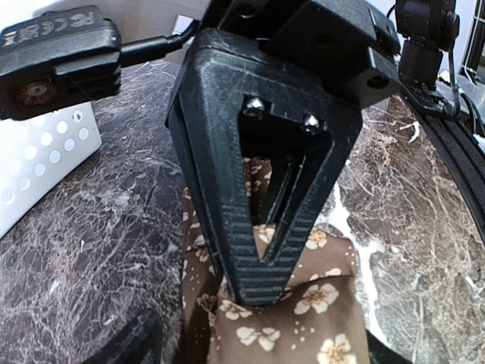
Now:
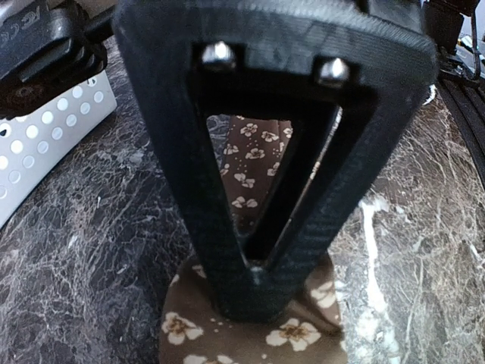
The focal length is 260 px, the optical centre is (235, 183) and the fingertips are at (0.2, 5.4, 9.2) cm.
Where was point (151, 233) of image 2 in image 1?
[139, 282]
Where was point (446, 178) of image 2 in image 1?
[437, 214]
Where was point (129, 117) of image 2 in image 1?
[114, 156]
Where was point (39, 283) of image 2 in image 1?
[18, 330]
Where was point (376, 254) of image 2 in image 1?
[375, 296]
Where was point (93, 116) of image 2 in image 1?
[77, 154]
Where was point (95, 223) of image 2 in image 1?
[78, 268]
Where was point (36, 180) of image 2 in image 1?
[16, 217]
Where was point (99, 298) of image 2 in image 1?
[85, 350]
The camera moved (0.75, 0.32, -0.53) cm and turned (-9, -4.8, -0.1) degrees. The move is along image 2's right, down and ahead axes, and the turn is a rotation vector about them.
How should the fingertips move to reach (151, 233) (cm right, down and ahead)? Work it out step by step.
In image 1: (139, 282)
Lens distortion: too large to triangulate
Estimated depth ≈ 12.9 cm
Right of the camera ≈ -4.4 cm
Down from the camera ≈ 2.6 cm
From the fingertips = (right, down, depth) - fingertips = (-4.4, 2.6, 12.9) - (0.2, 5.4, 9.2) = (-4.6, -2.8, 3.7) cm
Would closing now pinch that exact spot? no
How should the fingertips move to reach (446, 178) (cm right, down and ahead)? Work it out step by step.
In image 1: (437, 214)
Lens distortion: too large to triangulate
Estimated depth ≈ 13.4 cm
Right of the camera ≈ 14.1 cm
Down from the camera ≈ -0.3 cm
From the fingertips = (right, down, depth) - fingertips = (14.1, -0.3, 13.4) - (0.2, 5.4, 9.2) = (13.9, -5.7, 4.2) cm
Would closing now pinch that exact spot? no
